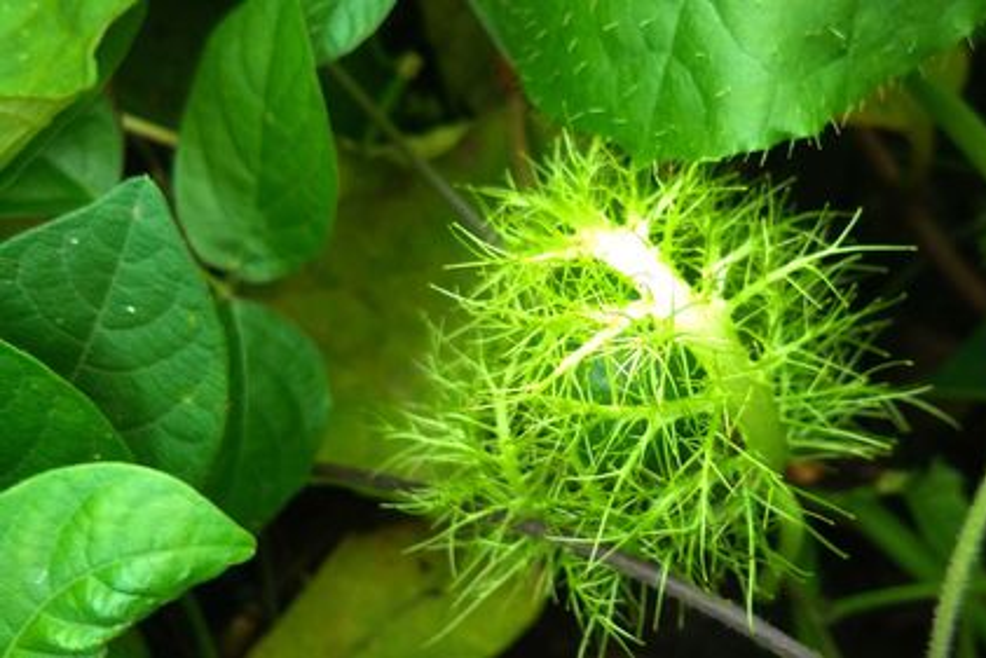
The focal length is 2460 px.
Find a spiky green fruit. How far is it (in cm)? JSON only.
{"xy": [645, 380], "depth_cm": 21.1}
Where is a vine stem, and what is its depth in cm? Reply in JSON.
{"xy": [413, 155], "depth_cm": 25.6}
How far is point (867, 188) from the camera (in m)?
0.281
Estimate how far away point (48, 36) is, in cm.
21.9
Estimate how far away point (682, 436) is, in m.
0.214
